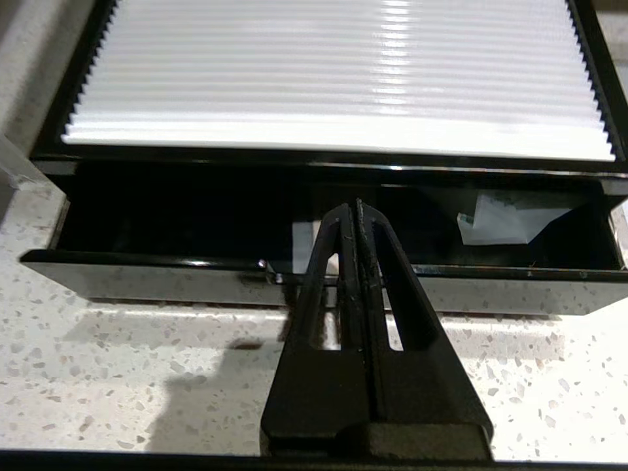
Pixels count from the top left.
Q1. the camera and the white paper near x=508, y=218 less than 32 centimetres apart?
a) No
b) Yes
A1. b) Yes

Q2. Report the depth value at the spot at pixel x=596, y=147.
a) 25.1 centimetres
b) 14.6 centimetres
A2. b) 14.6 centimetres

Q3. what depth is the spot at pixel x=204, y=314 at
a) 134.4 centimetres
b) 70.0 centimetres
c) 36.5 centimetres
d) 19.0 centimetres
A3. d) 19.0 centimetres

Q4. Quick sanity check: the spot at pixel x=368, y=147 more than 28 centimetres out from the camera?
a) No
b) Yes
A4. a) No

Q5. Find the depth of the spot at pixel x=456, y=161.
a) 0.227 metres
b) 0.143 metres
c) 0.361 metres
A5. b) 0.143 metres

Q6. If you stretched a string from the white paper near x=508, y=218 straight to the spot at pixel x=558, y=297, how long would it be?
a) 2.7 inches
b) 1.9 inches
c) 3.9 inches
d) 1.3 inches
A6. d) 1.3 inches

